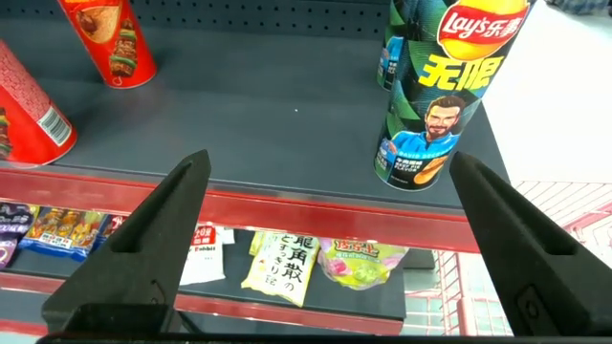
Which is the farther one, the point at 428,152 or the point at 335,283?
the point at 335,283

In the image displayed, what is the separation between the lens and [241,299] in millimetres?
652

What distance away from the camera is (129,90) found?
1.276 feet

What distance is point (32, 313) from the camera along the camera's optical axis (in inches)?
38.55

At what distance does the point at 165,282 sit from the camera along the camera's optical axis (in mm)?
87

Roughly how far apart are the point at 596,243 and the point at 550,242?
84.6 centimetres

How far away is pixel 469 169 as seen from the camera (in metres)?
0.113

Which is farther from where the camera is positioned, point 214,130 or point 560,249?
point 214,130

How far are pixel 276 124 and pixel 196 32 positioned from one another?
242 millimetres

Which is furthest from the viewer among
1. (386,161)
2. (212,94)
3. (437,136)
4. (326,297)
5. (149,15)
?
(326,297)

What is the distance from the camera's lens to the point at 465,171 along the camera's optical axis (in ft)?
0.376

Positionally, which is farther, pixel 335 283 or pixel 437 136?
pixel 335 283

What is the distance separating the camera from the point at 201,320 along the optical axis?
3.231 feet

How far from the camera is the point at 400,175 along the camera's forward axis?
0.285 metres

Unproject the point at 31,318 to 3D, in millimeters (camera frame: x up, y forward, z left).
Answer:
(-457, 976, 865)

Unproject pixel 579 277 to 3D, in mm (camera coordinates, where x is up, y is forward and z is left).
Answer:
(-23, 70, -62)

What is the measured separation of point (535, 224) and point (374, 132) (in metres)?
0.269

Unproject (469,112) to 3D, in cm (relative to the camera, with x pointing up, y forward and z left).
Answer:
(4.5, 22.9, -12.1)

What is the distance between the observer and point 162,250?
0.085 m

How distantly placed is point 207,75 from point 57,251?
575 millimetres

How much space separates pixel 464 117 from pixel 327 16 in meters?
0.302

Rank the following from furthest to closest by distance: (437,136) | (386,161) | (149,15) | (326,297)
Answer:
(326,297)
(149,15)
(386,161)
(437,136)

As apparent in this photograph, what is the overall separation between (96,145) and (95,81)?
0.124m
